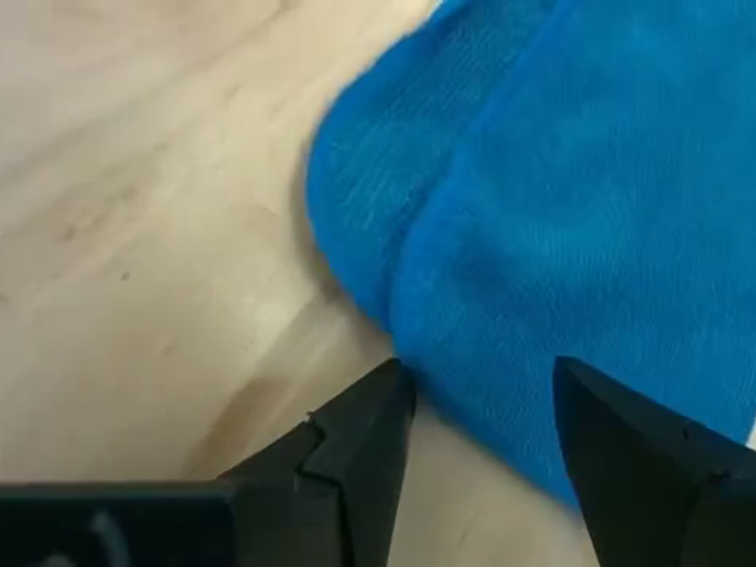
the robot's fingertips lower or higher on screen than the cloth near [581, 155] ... lower
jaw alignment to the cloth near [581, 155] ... right 27 millimeters; up 43 millimeters
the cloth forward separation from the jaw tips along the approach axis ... 36 millimeters
